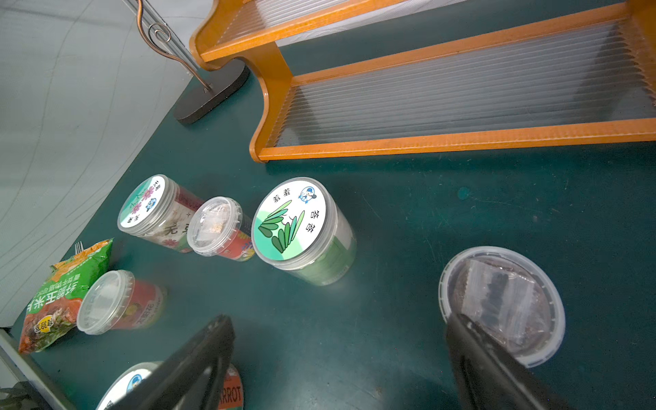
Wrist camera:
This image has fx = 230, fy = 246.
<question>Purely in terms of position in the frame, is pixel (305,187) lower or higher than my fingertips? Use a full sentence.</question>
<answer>In the frame, pixel (305,187) appears higher than the fingertips.</answer>
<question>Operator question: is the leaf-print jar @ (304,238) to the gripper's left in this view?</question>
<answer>yes</answer>
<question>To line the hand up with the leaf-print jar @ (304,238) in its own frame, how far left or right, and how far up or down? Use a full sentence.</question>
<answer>The sideways and vertical offset from the gripper's axis to the leaf-print jar @ (304,238) is 29 mm left and 31 mm down.</answer>
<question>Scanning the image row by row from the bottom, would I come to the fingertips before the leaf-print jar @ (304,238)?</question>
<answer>Yes.</answer>
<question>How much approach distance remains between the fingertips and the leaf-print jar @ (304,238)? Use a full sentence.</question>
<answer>For the fingertips to be even with the leaf-print jar @ (304,238), the arm must advance 104 mm.</answer>
